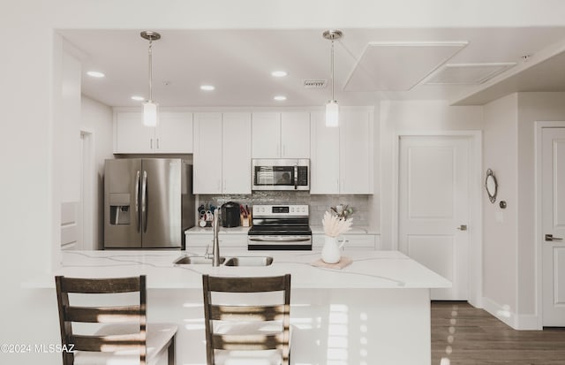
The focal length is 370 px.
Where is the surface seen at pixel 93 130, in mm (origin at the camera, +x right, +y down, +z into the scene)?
(-2109, -580, 4082)

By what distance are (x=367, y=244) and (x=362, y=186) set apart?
2.39 feet

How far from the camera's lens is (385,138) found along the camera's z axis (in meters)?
4.40

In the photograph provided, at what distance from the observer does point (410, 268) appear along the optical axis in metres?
2.33

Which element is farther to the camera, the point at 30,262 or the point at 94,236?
the point at 94,236

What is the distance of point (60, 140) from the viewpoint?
2316mm

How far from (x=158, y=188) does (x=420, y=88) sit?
9.98ft

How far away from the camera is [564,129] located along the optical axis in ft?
12.0

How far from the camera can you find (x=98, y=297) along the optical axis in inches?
87.4

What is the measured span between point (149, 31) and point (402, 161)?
10.7 ft

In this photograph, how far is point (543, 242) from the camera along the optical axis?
144 inches

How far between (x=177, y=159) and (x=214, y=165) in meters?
0.52

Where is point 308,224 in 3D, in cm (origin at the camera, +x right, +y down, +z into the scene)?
(34, 55, 479)

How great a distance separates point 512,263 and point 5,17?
4.68 m

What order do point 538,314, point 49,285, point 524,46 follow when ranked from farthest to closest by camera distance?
point 538,314
point 524,46
point 49,285

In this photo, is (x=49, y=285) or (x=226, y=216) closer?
(x=49, y=285)

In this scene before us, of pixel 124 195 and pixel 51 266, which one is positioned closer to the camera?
pixel 51 266

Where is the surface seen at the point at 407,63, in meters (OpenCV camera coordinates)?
(0.95, -0.91, 2.79)

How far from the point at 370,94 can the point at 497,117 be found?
1.43 m

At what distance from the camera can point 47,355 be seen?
2.27 meters

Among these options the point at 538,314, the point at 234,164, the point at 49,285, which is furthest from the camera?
the point at 234,164

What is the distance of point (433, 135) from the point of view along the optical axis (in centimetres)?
442

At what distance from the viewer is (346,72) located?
10.2ft
